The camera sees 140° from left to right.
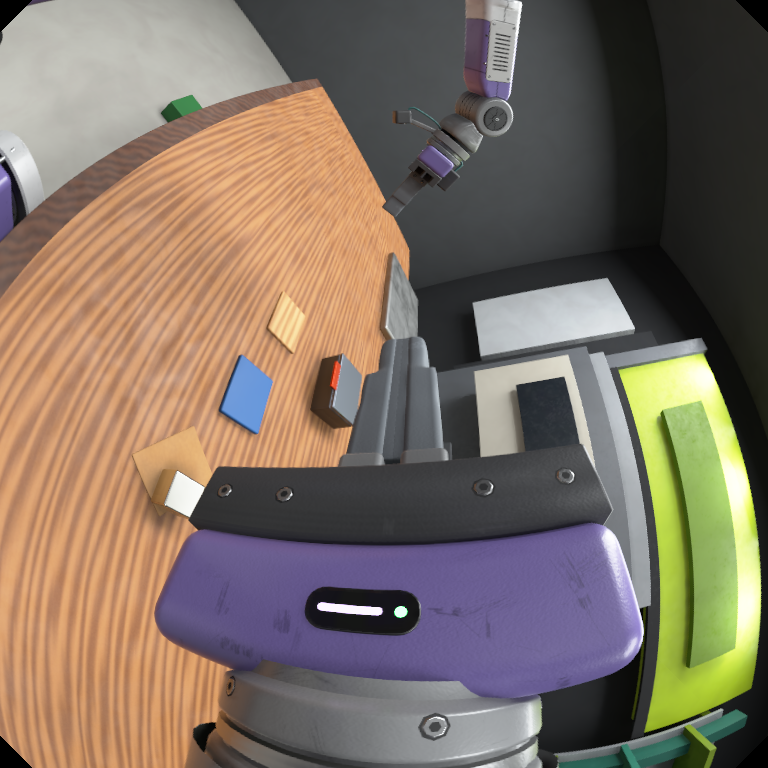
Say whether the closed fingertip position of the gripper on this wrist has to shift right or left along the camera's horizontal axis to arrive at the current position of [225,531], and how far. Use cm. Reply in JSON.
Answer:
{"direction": "left", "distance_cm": 4.8}

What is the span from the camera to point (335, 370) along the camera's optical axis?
0.60 meters

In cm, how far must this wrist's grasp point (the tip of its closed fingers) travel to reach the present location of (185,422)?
33.3

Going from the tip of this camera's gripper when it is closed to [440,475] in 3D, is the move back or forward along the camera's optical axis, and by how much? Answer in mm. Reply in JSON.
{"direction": "back", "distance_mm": 90}

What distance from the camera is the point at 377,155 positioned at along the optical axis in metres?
2.79

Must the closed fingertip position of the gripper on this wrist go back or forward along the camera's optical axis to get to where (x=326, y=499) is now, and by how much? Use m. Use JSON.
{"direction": "back", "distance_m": 0.090}

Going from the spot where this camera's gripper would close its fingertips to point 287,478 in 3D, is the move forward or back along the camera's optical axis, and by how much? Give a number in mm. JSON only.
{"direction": "back", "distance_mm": 83}

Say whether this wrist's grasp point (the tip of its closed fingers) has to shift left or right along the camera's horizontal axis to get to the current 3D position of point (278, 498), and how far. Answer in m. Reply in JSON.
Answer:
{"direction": "left", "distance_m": 0.035}

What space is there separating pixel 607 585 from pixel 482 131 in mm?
513

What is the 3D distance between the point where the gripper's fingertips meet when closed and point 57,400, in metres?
0.34

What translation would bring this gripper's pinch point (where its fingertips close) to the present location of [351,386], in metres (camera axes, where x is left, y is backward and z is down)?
(0.080, -0.505, 0.015)

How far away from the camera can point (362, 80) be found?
6.734 feet

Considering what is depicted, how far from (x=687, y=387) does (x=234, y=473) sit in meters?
3.16

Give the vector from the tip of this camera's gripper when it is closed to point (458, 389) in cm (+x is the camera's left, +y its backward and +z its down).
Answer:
(-59.3, -234.5, 5.5)

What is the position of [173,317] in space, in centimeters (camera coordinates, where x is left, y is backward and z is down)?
(27.9, -34.5, -8.8)

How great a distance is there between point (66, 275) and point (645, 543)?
256.1 centimetres

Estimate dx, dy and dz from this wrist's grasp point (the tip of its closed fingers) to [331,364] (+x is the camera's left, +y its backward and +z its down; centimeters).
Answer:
(12.0, -49.1, -3.0)

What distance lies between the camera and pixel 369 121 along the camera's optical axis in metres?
2.45

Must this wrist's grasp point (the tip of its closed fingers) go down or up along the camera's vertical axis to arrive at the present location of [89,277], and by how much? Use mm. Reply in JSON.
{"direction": "up", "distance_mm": 110}

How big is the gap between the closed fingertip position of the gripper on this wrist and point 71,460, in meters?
0.34
